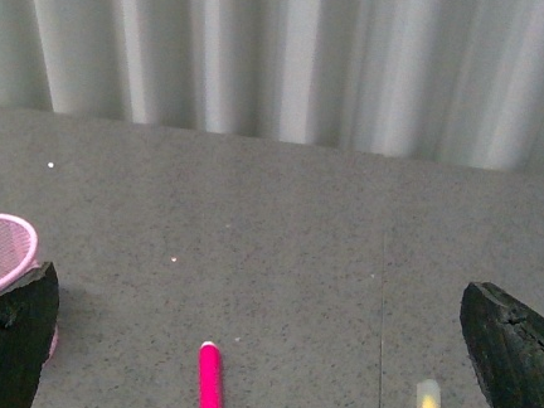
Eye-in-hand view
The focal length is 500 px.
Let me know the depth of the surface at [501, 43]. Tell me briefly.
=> I'd say 23.6 inches.
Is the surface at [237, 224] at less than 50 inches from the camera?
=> Yes.
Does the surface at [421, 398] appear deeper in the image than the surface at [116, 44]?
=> No.
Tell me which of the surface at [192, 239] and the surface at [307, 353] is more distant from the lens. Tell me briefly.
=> The surface at [192, 239] is the more distant one.
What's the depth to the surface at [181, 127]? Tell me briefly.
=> The camera is 29.7 inches from the surface at [181, 127].
